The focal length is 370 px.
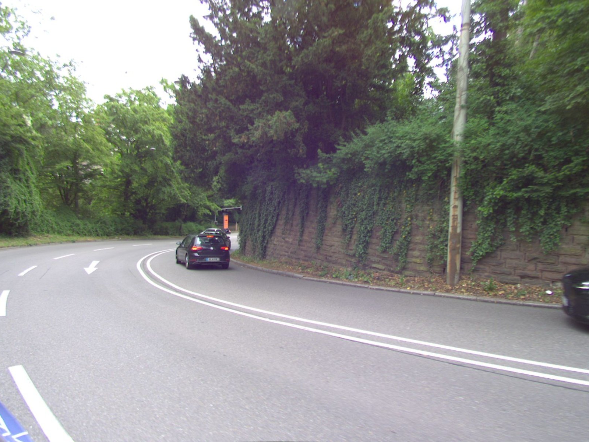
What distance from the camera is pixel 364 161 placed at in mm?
10255

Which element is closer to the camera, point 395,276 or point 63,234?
point 395,276

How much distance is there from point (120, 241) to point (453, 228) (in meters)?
31.5

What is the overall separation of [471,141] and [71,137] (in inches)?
1134

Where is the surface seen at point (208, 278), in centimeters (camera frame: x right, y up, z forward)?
(-286, -186, 1213)

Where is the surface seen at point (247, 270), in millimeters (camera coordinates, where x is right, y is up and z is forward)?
(-2022, -2044, 15557)

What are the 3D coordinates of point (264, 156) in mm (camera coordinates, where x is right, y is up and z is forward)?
(-1235, 2623, 15275)

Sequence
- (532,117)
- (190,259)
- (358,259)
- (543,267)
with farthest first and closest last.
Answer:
(190,259)
(358,259)
(543,267)
(532,117)

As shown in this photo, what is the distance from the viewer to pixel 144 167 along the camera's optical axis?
4335 centimetres

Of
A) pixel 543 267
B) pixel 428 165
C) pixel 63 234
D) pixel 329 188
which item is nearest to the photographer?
pixel 543 267

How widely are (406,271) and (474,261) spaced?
1.79 meters

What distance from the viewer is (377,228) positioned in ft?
36.5

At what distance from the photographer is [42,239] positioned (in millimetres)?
25458

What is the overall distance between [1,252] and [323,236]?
17631mm

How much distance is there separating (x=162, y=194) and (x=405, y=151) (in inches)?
1246

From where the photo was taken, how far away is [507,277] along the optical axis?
8.68m

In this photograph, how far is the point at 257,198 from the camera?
18.2m

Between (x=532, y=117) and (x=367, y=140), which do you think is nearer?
(x=532, y=117)

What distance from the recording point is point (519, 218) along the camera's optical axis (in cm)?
856

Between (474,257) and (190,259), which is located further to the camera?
(190,259)

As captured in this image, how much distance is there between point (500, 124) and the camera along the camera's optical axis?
9.64 metres

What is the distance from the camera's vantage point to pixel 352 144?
12.2 metres

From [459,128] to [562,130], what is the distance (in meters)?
2.03
